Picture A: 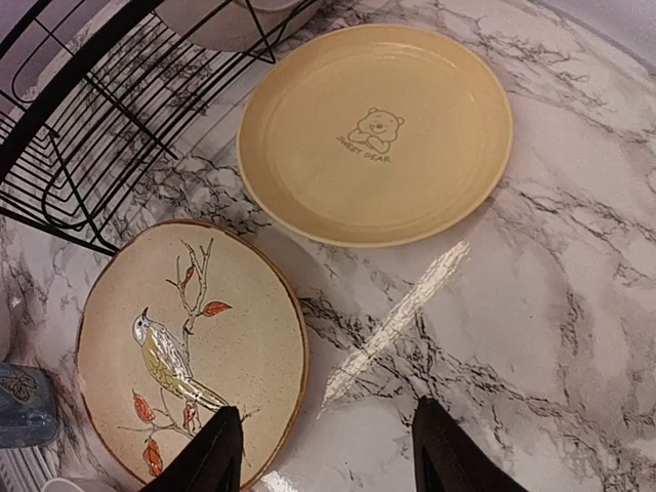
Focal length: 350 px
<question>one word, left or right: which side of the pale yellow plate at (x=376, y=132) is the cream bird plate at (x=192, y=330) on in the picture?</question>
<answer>left</answer>
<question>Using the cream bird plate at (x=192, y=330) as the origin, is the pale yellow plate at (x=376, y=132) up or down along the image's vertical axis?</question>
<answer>up</answer>
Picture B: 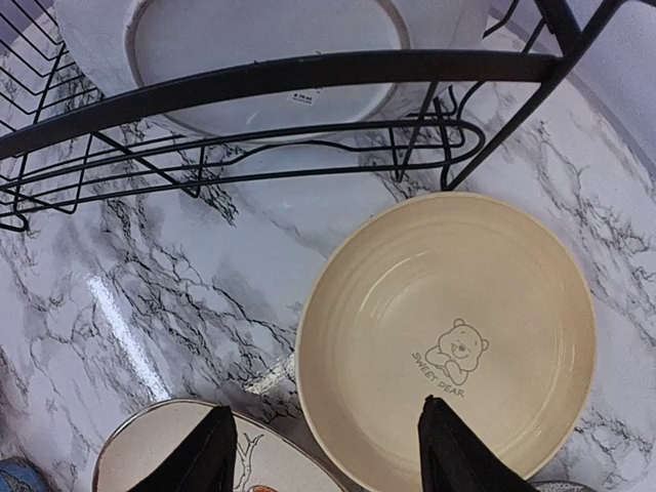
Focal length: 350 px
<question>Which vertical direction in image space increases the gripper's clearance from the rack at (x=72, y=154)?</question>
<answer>down</answer>
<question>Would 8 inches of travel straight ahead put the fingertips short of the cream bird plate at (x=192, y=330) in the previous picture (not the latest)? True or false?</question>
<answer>False.</answer>
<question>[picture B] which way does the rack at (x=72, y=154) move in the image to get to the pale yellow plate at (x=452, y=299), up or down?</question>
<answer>down</answer>
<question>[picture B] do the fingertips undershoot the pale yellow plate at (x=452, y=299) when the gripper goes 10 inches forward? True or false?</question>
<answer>False.</answer>
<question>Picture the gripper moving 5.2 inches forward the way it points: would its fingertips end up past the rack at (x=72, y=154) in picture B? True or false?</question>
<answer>False.</answer>
